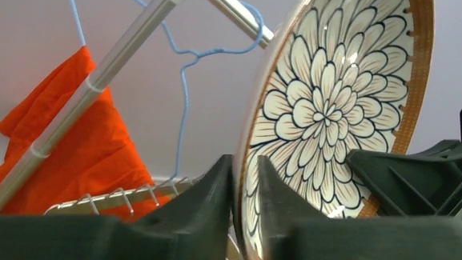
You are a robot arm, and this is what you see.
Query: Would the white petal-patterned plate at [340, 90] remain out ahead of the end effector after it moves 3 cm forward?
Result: yep
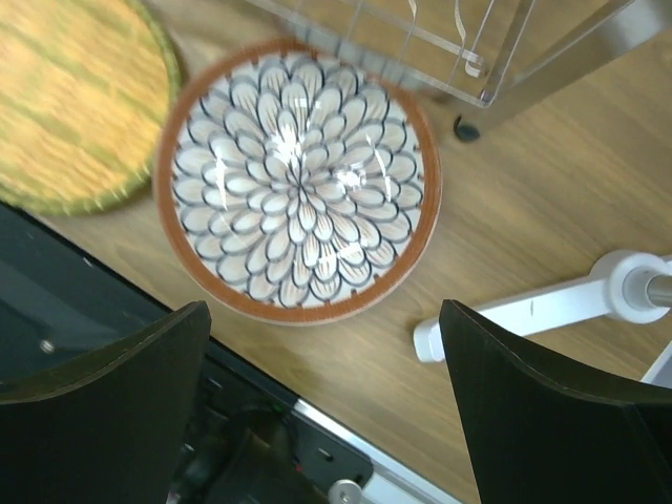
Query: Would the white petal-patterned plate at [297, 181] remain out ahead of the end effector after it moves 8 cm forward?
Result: yep
